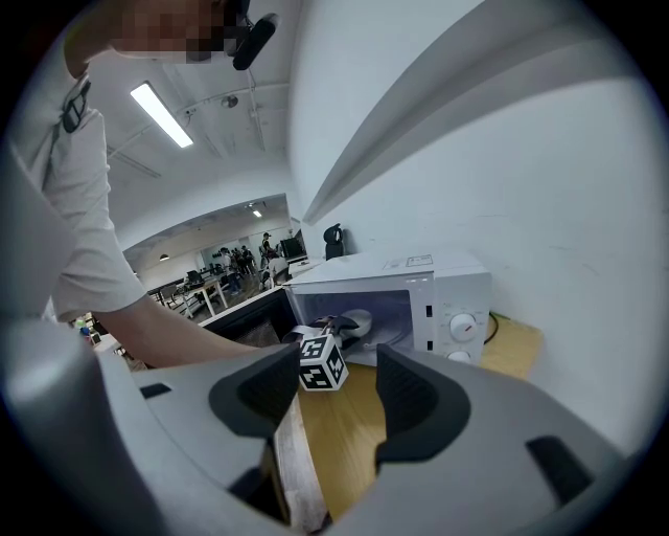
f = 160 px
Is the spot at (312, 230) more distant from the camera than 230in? No
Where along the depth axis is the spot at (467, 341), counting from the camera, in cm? Approx. 19.3cm
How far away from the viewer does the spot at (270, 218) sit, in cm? Approx. 454.9cm
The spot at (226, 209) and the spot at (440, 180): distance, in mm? Approx. 3702mm
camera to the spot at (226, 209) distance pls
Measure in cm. Approx. 281.9cm
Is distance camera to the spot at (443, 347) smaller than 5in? No
